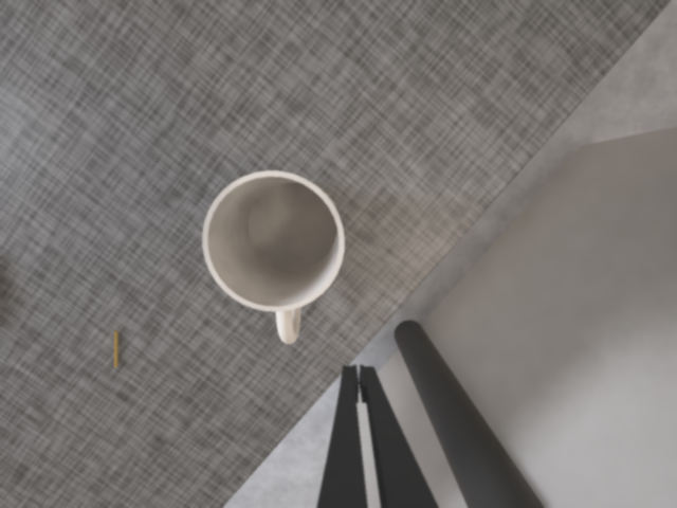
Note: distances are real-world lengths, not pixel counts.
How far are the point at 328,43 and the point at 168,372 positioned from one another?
0.316m

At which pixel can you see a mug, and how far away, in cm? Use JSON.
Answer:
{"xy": [274, 245], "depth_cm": 32.4}

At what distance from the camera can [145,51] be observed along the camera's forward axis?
303mm

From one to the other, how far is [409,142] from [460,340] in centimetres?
68.5

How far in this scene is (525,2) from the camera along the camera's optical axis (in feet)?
0.990

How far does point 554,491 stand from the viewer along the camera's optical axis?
18.62 inches

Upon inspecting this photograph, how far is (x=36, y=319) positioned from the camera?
335 mm

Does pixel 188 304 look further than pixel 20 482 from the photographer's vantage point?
No

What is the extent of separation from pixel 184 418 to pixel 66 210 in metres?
0.212

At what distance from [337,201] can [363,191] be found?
0.077ft

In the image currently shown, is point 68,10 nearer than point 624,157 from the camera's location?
Yes

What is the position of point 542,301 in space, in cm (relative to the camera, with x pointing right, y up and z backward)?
(40.1, -9.3, -74.3)

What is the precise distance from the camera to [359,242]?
1.080 feet

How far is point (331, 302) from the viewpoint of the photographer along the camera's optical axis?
337 millimetres

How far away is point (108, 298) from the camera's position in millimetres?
333

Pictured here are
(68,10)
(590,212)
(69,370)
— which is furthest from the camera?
(590,212)

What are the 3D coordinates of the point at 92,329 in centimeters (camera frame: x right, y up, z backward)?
(-22.0, -6.8, -33.7)

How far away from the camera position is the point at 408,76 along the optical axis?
0.309 meters
